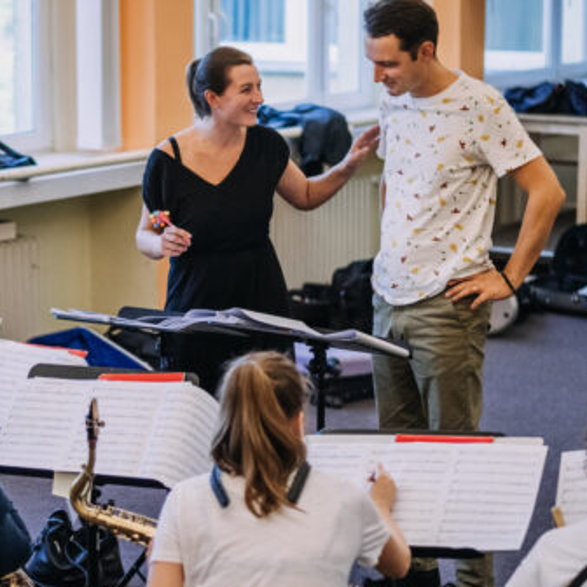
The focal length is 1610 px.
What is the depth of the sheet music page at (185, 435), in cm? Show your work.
Edge pixels: (203, 390), (165, 488)
Actual span ≈ 22.4 cm
Span in pixels = √((203 − 165)² + (488 − 390)²) = 105 px
Depth = focal length × actual span ÷ span in pixels = 1610 × 22.4 ÷ 105 = 343.5 cm
